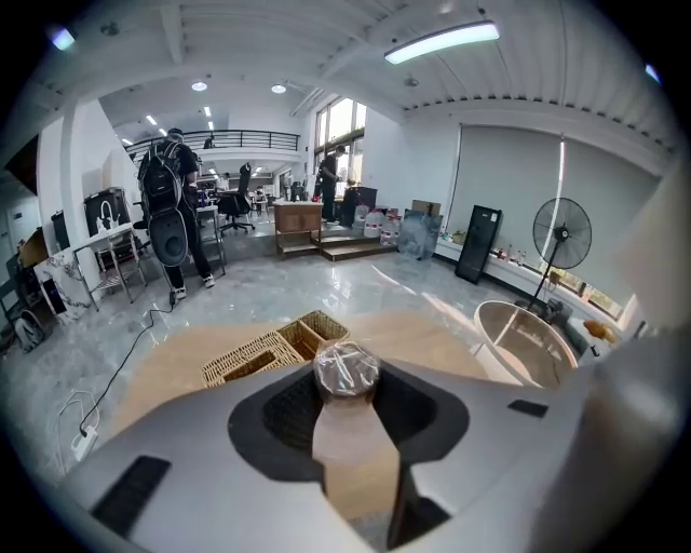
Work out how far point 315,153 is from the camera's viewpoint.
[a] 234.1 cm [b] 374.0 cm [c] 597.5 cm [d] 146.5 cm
[c] 597.5 cm
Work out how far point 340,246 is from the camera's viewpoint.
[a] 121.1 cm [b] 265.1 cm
[b] 265.1 cm
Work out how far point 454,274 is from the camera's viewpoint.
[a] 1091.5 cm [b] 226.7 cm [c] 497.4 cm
[b] 226.7 cm
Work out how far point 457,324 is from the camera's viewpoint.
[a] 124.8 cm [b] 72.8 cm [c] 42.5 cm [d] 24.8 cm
[a] 124.8 cm
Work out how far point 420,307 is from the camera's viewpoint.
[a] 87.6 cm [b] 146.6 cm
[b] 146.6 cm
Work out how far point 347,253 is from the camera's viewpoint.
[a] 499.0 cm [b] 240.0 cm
[b] 240.0 cm
